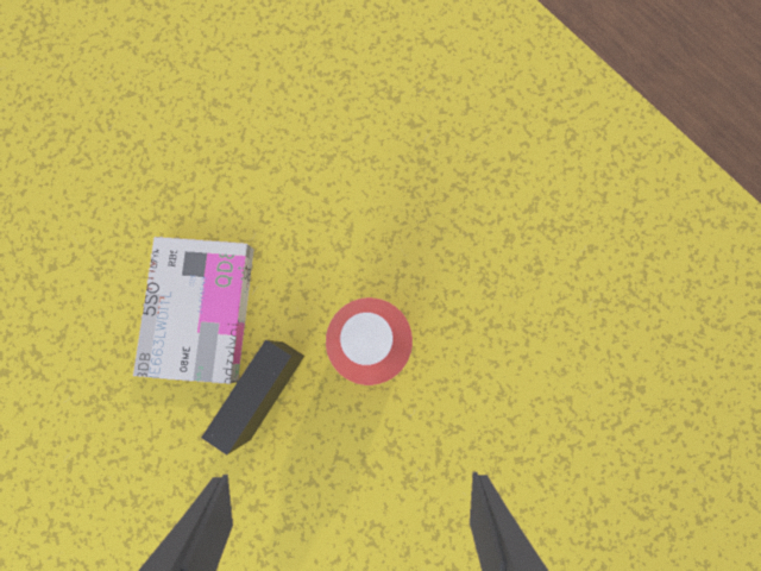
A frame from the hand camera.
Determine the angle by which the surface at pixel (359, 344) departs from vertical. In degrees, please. 90 degrees.
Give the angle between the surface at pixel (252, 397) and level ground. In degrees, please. 0 degrees.
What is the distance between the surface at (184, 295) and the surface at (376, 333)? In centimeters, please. 20.5 cm.
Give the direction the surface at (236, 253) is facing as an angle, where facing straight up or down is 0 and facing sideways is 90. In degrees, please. 0 degrees.
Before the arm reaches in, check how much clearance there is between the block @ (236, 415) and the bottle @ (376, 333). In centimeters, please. 3.1 cm.
